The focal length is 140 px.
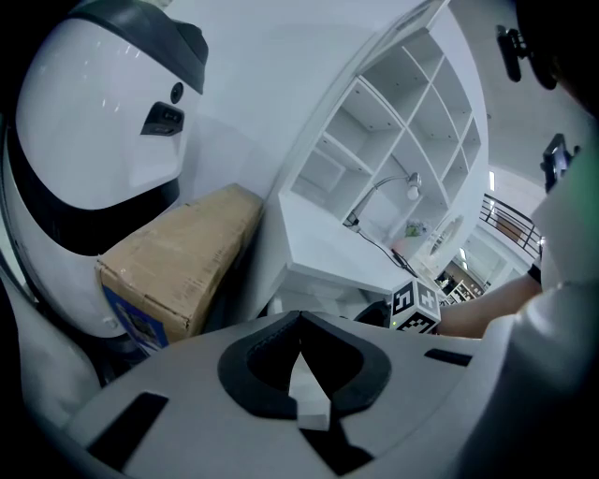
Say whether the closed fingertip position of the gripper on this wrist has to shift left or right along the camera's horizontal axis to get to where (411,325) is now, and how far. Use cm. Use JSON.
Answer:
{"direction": "right", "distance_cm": 17.6}

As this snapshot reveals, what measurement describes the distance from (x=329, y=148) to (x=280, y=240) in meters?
0.455

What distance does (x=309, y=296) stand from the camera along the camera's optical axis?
0.418 metres

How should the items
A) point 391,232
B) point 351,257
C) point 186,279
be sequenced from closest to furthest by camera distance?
point 186,279 → point 351,257 → point 391,232

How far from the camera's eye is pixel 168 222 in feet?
0.674

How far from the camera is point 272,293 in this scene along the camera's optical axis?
0.238 meters

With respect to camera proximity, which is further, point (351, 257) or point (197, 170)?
point (197, 170)

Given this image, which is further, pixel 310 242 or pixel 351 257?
pixel 351 257

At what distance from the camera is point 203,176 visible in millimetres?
595

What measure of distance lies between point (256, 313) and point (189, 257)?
0.166 meters

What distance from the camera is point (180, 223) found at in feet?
0.732

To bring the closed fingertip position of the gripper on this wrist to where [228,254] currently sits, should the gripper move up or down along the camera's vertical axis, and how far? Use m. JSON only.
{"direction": "up", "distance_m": 0.025}

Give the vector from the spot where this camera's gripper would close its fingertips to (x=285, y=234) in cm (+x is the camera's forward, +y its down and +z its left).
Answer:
(13.5, -6.4, 2.7)

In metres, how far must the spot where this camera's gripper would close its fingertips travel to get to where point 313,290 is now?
0.324

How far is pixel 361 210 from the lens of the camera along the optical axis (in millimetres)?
675

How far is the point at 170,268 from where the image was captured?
153 millimetres

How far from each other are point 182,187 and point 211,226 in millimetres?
580

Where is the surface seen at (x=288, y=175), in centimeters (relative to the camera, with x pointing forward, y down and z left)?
(46.5, -22.6, 2.8)

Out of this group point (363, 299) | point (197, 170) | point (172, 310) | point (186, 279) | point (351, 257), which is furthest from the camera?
point (197, 170)

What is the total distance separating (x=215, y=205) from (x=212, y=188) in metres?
0.391

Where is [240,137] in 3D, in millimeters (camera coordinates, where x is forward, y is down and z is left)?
(540, -469, 260)

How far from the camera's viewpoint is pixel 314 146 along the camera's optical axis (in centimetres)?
41.6

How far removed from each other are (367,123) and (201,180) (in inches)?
33.61

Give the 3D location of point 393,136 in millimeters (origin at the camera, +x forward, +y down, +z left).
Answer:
(428, -421, -389)

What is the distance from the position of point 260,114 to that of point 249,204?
0.435 metres

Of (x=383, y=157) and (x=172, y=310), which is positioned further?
(x=383, y=157)

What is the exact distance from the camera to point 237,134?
52.8cm
